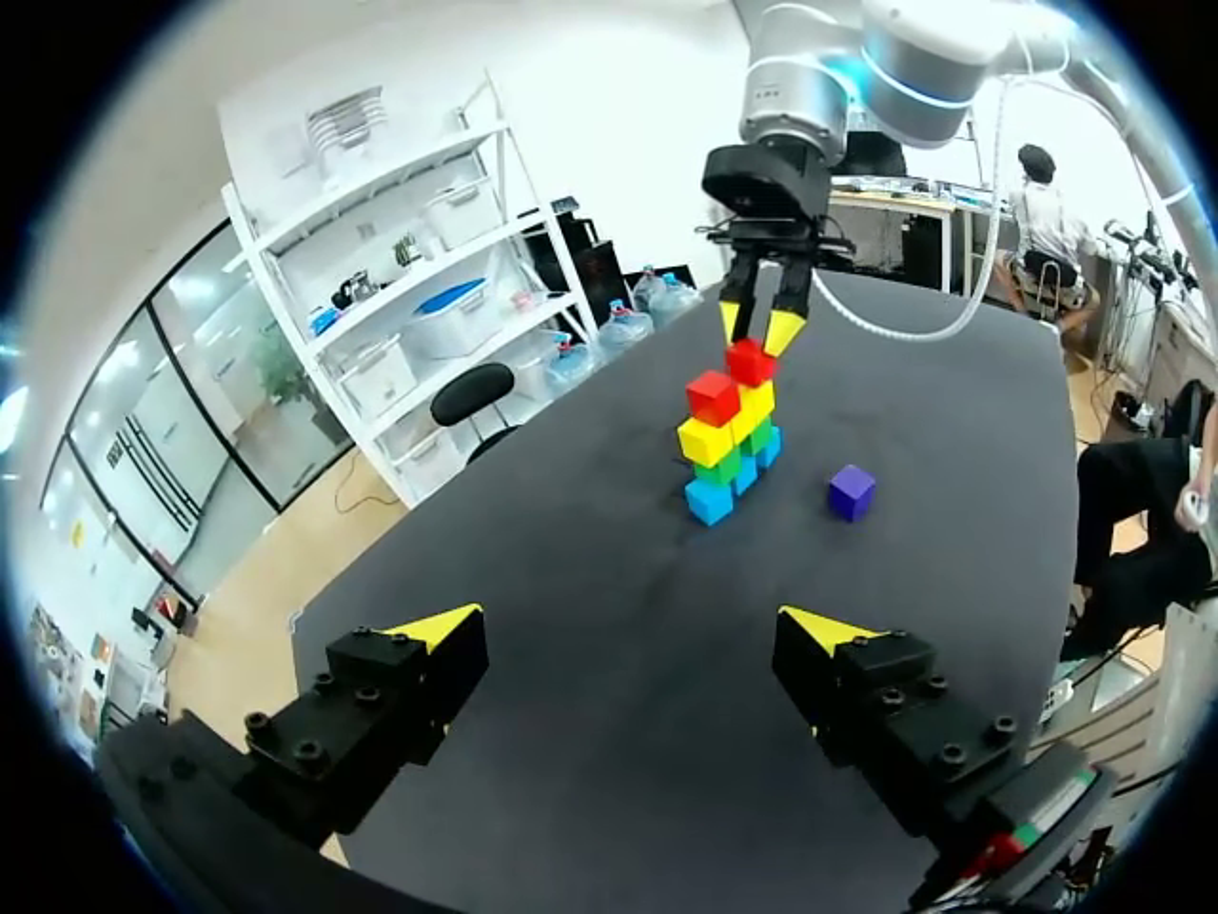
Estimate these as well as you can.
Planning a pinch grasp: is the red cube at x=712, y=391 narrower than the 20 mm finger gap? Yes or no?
No.
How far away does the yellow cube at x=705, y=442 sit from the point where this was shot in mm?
304 mm.
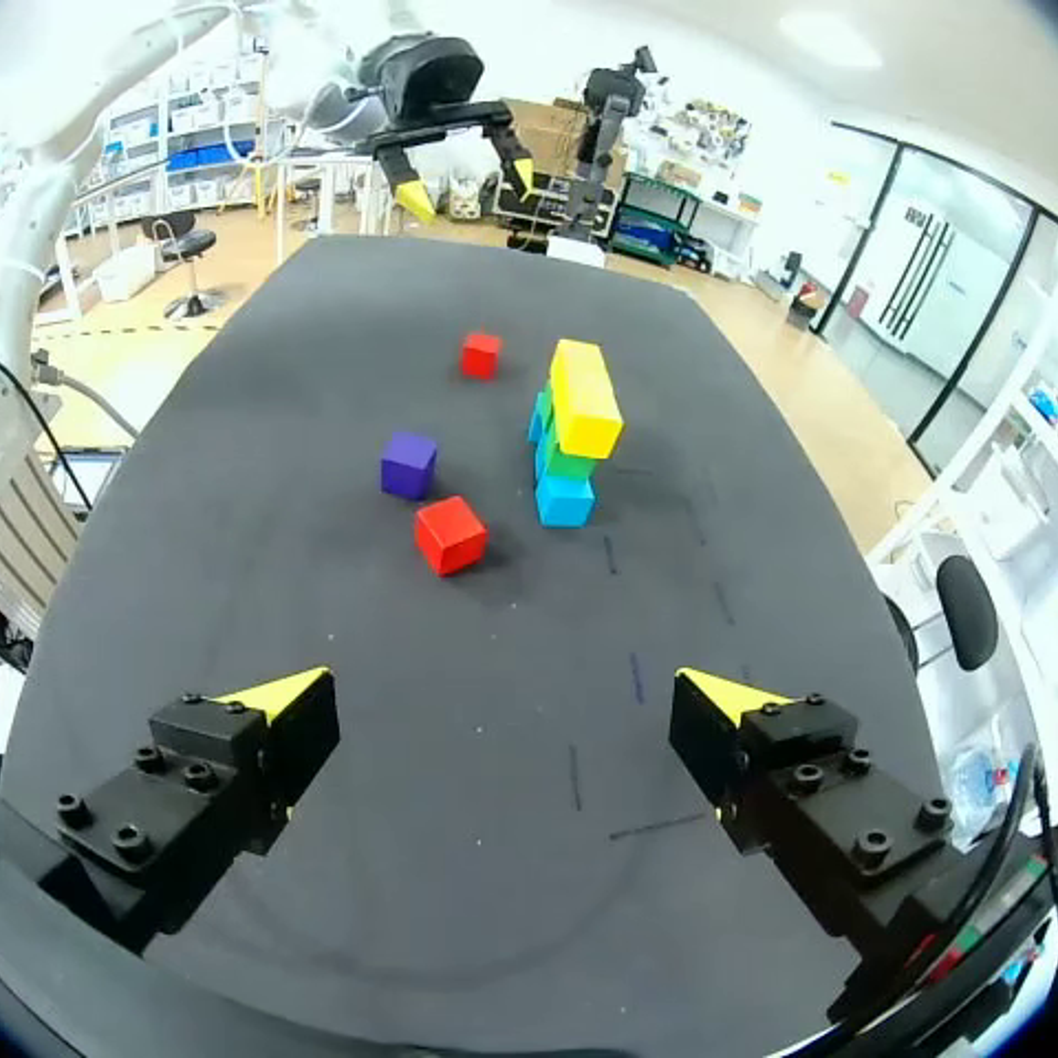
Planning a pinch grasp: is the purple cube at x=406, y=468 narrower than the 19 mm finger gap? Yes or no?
No.
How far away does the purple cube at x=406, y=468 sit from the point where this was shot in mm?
290 mm.
